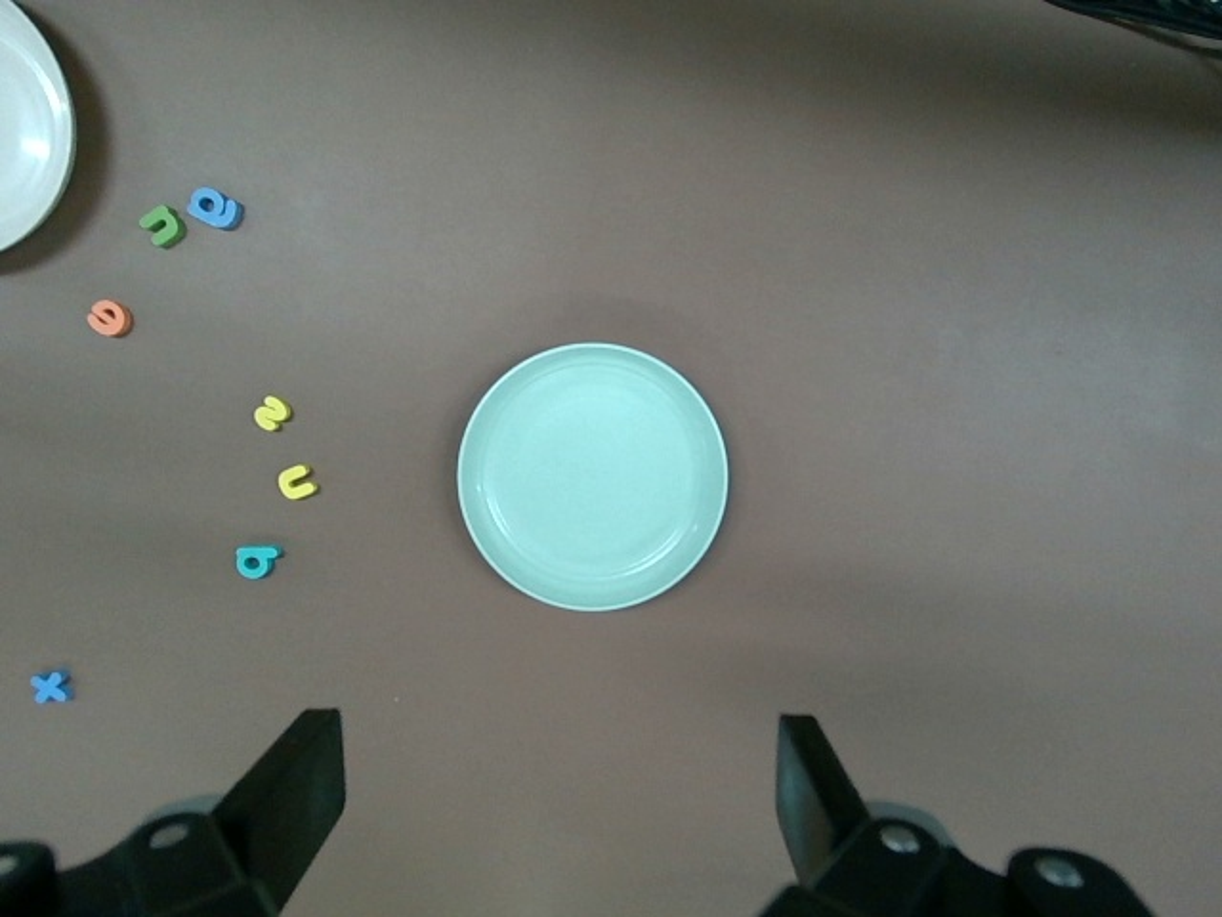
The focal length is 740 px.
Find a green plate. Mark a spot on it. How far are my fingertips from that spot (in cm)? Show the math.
Where the fingertips would meet: pixel (567, 730), depth ≈ 16.4 cm
Green plate: pixel (590, 480), depth ≈ 56.3 cm
Ahead = object depth - fingertip depth = 56.3 - 16.4 = 39.9 cm
Right of the fingertips ≈ -0.8 cm
Down from the fingertips ≈ -4.5 cm
Total distance = √(ahead² + right² + down²) = √(39.9² + (-0.8)² + (-4.5)²) = 40.2 cm
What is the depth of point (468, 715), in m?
0.591
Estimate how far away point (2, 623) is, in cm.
58.1
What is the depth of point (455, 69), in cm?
53.0
